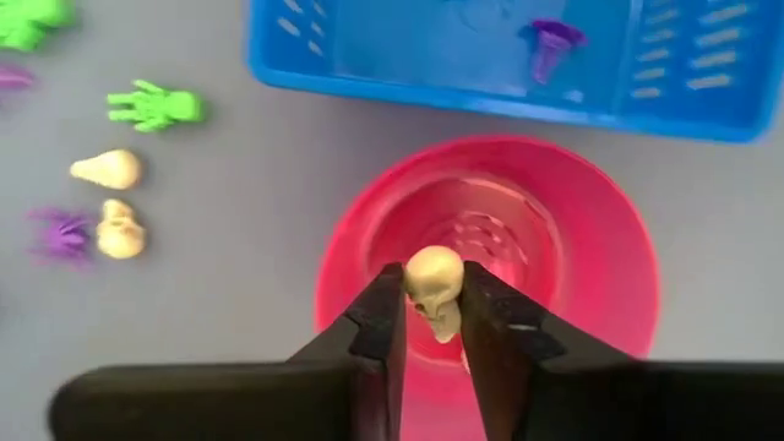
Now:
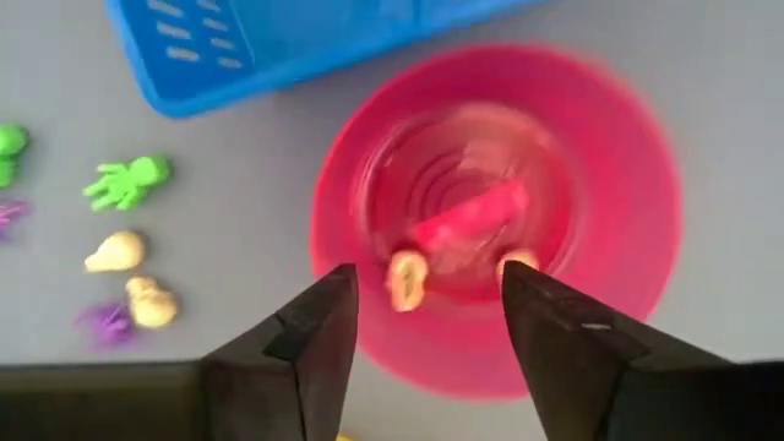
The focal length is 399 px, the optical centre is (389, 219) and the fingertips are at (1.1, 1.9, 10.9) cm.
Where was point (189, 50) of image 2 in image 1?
[294, 26]
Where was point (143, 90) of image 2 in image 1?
[249, 45]
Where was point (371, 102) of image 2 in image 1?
[443, 149]
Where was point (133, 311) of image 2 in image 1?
[98, 233]
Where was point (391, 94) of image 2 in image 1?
[457, 149]
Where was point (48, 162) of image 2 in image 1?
[80, 49]
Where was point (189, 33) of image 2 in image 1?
[301, 11]
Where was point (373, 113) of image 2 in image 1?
[435, 156]
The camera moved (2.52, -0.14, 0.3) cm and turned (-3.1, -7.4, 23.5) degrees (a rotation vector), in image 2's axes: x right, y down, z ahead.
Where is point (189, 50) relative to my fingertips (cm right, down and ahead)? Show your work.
Match in image 1: (294, 26)
Lens distortion: small
With the camera's turn undone = (294, 26) rotated by (3.1, 7.4, -23.5) degrees = (272, 50)
Disparity in x = 272 - 189 = 83 px
Pixels from centre = 272 - 389 = -117 px
Depth = (focal length * move right - pixels from centre * move ahead) / disparity = (399 * 2.52 - (-117) * 0.3) / 83 = (1005.48 - (-35.1)) / 83 = 1040.58 / 83 = 12.5 cm
Right of the camera = (x - centre x) * depth / focal length = (189 - 389) * 12.5 / 399 = -6.3 cm
Down from the camera = (y - centre y) * depth / focal length = (50 - 219) * 12.5 / 399 = -5.3 cm
Offset = (right, down, depth) - fingertips = (-6.3, -5.3, 12.5) - (1.1, 1.9, 10.9) = (-7.4, -7.2, 1.6) cm
Between the fingers? no
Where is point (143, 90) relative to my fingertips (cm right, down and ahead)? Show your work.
Match in image 1: (249, 45)
Lens distortion: small
With the camera's turn undone = (249, 45) rotated by (3.1, 7.4, -23.5) degrees = (241, 87)
Disparity in x = 241 - 143 = 98 px
Pixels from centre = 241 - 389 = -148 px
Depth = (focal length * move right - pixels from centre * move ahead) / disparity = (399 * 2.52 - (-148) * 0.3) / 98 = (1005.48 - (-44.4)) / 98 = 1049.88 / 98 = 10.7 cm
Right of the camera = (x - centre x) * depth / focal length = (143 - 389) * 10.7 / 399 = -6.6 cm
Down from the camera = (y - centre y) * depth / focal length = (90 - 219) * 10.7 / 399 = -3.5 cm
Offset = (right, down, depth) - fingertips = (-6.6, -3.5, 10.7) - (1.1, 1.9, 10.9) = (-7.7, -5.4, -0.2) cm
Between the fingers? no
